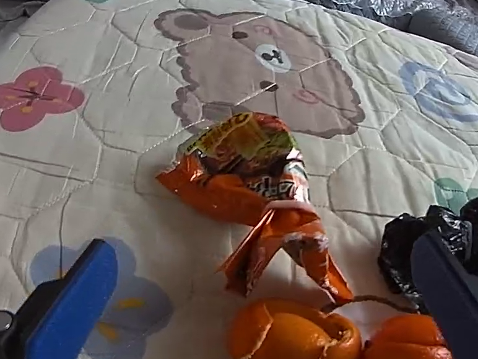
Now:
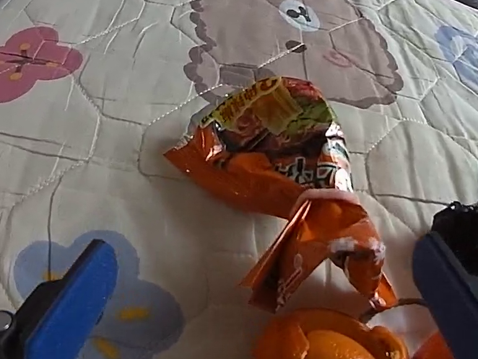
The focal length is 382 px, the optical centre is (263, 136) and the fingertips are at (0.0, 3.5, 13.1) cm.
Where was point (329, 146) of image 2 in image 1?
[289, 167]
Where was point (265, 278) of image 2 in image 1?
[236, 270]
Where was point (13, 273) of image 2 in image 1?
[30, 272]
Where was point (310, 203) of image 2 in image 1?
[273, 212]
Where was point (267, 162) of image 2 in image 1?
[240, 181]
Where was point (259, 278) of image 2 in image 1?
[230, 267]
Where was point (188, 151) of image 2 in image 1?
[176, 174]
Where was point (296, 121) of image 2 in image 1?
[264, 148]
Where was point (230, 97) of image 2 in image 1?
[210, 129]
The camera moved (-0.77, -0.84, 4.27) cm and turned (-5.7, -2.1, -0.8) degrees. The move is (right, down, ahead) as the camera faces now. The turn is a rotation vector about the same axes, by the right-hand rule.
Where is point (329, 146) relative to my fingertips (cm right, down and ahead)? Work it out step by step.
In image 1: (289, 167)
Lens distortion: small
Without the rotation = (289, 167) rotated by (5.7, 2.1, 0.8) degrees = (303, 129)
Shift in x = 303 − 329 = -26 px
Pixels from centre = 303 − 263 = 40 px
Depth = (focal length × move right − pixels from centre × move ahead) / shift = (382 × (-0.77) − 40 × 4.27) / (-26) = (-294.14 − 170.8) / (-26) = -464.94 / (-26) = 17.9 cm
Right of the camera = (x − centre x) × depth / focal length = (329 − 263) × 17.9 / 382 = 3.1 cm
Down from the camera = (y − centre y) × depth / focal length = (146 − 136) × 17.9 / 382 = 0.5 cm
From the fingertips = (right, down, depth) − fingertips = (3.1, 0.5, 17.9) − (0.0, 3.5, 13.1) = (3.1, -3.0, 4.8) cm
Between the fingers? no
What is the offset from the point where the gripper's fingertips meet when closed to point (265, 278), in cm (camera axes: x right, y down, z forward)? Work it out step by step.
In image 1: (236, 270)
Lens distortion: small
Without the rotation = (236, 270) rotated by (5.7, 2.1, 0.8) degrees = (249, 228)
Shift in y = 228 − 278 = -50 px
Pixels from centre = 228 − 136 = 92 px
Depth = (focal length × move down − pixels from centre × move ahead) / shift = (382 × (-0.84) − 92 × 4.27) / (-50) = (-320.88 − 392.84) / (-50) = -713.72 / (-50) = 14.3 cm
Right of the camera ≈ 0.1 cm
Down from the camera ≈ 5.6 cm
From the fingertips = (right, down, depth) − fingertips = (0.1, 5.6, 14.3) − (0.0, 3.5, 13.1) = (0.1, 2.1, 1.2) cm
Between the fingers? no
